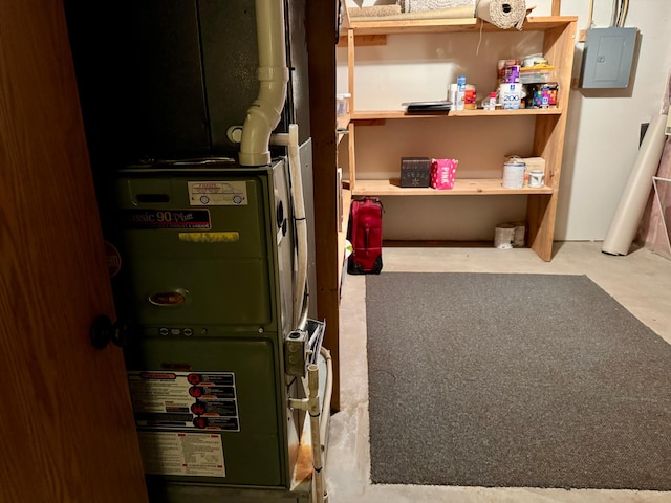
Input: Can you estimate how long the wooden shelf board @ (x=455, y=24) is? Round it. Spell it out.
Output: one hundred forty centimetres
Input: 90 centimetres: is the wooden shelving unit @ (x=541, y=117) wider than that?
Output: yes
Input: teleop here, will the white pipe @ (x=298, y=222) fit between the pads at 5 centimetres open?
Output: yes
